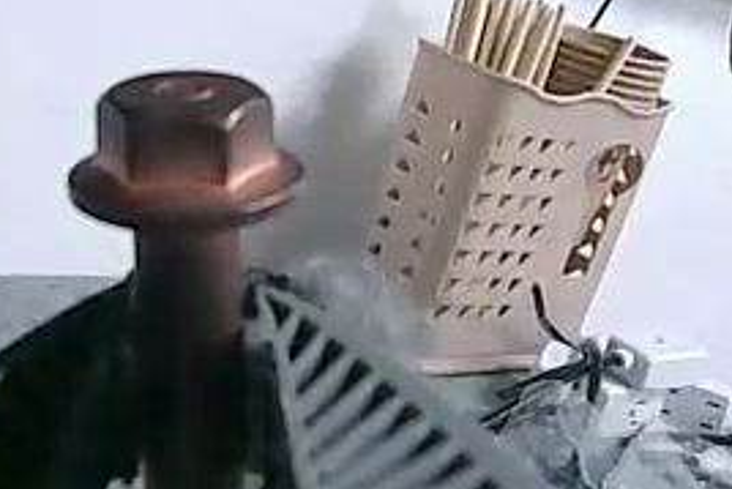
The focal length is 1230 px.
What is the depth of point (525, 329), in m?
0.66
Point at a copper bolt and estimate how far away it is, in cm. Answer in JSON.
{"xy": [189, 168], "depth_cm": 11.4}
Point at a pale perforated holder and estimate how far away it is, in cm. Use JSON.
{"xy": [512, 181], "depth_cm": 61.0}
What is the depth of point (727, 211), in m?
0.94
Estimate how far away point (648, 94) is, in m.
0.66
